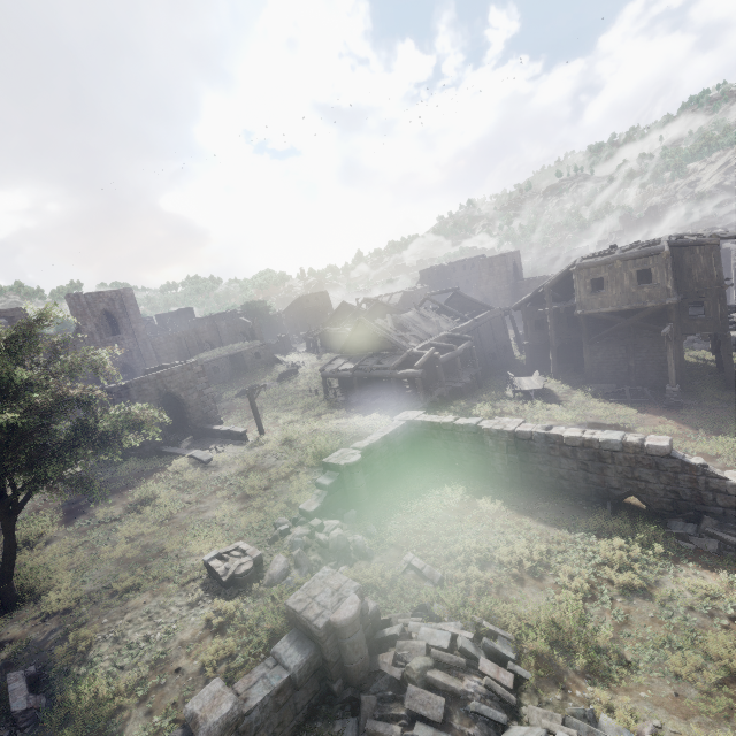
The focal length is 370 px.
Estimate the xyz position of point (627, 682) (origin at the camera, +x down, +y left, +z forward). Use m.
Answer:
(6.21, -5.12, 7.27)

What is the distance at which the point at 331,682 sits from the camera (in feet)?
25.1

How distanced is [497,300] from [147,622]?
56.3m

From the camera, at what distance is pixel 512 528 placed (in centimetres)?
1232

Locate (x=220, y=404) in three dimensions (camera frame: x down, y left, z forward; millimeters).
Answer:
(3442, 14042, 34969)

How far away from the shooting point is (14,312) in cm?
5225

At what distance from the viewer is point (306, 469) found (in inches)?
743

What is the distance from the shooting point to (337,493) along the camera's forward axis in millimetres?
14758

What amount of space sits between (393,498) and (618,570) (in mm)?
7621

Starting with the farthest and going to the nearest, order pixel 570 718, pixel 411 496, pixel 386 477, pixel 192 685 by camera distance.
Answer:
pixel 386 477
pixel 411 496
pixel 192 685
pixel 570 718

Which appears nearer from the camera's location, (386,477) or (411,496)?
(411,496)

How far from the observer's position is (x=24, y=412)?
10.2 meters

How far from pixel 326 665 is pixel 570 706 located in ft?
15.5

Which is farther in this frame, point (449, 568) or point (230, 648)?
point (449, 568)

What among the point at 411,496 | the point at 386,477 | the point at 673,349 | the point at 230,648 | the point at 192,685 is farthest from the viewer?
the point at 673,349

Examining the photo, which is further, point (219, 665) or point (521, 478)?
point (521, 478)

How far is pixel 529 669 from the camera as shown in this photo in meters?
7.73

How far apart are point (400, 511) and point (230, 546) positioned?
6237 millimetres

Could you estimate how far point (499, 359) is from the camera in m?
36.3

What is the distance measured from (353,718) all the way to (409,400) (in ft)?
65.4

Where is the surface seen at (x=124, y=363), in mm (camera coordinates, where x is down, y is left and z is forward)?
(-447, 26995, 40844)

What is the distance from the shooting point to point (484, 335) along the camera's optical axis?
34.8 m

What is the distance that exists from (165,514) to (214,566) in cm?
580
